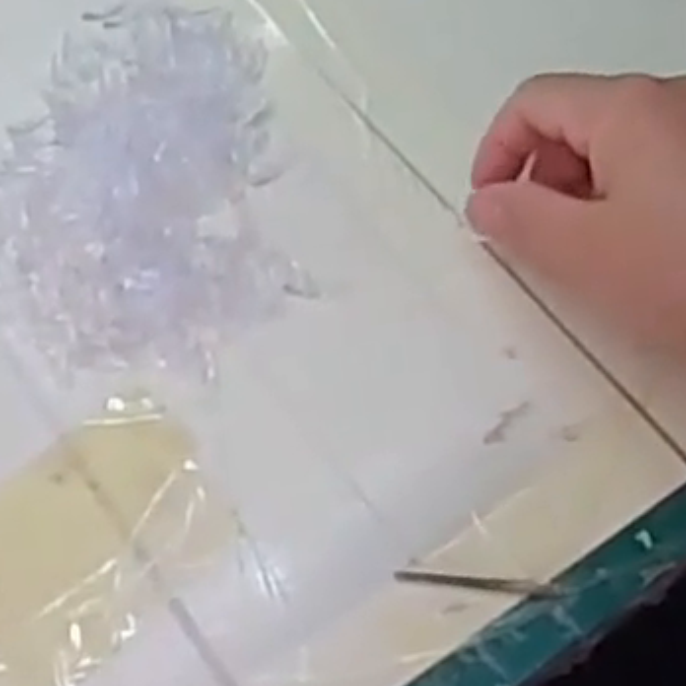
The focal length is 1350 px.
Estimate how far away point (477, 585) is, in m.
0.344
